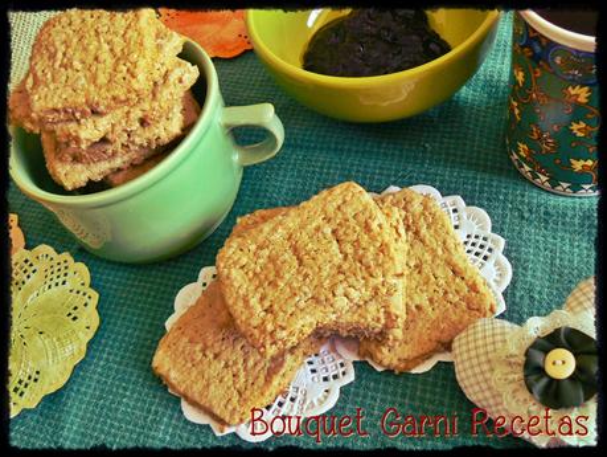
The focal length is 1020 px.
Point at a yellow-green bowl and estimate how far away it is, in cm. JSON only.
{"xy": [370, 90], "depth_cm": 51.0}
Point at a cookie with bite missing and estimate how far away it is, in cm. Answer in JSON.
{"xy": [315, 272], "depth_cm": 47.2}
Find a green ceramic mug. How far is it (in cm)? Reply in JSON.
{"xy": [163, 187], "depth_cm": 49.0}
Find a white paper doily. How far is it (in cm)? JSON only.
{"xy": [298, 392], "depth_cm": 48.0}
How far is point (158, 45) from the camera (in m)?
0.480
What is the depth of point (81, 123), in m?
0.467
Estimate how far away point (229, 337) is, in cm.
48.9
